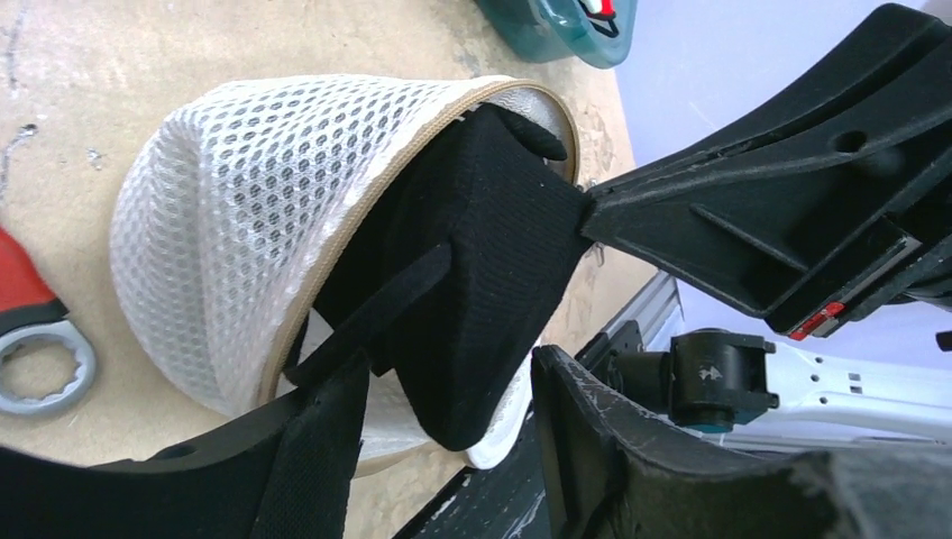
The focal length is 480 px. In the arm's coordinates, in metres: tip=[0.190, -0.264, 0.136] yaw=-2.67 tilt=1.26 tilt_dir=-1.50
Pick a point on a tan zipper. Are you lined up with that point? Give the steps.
Tan zipper: at (338, 240)
Where the gripper would land if lowered vertically: (457, 355)
Offset right in the image ~ -0.055 m
Offset up in the image ~ 0.020 m
Image right, in the arm's axes = (cos(yaw), sin(yaw)) = (cos(-2.67), sin(-2.67)) = (-0.891, -0.454)
Image up, in the arm's axes = (-sin(yaw), cos(yaw)) = (0.454, -0.891)
Move = offset right * image right + offset up * image up = -0.055 * (-0.891, -0.454) + 0.020 * (0.454, -0.891) = (0.058, 0.007) m
New position = tip + move = (0.190, -0.264) + (0.058, 0.007) = (0.248, -0.257) m
Distance to move = sqrt(0.058**2 + 0.007**2) = 0.058 m
Lined up (within 0.02 m)? 0.058 >= 0.02, so no
